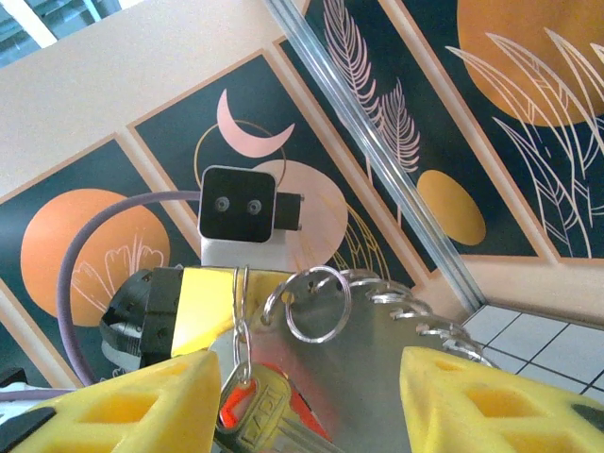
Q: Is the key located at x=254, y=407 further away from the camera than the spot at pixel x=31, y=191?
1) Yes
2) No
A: 2)
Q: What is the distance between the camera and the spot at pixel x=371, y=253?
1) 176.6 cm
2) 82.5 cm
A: 2)
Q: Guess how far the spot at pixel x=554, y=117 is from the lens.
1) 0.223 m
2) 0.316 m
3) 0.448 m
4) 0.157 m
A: 3)
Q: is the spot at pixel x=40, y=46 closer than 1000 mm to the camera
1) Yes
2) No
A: 2)
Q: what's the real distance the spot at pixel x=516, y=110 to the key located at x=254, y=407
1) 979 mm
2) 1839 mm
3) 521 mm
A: 3)
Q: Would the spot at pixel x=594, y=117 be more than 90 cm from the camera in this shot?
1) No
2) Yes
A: 1)
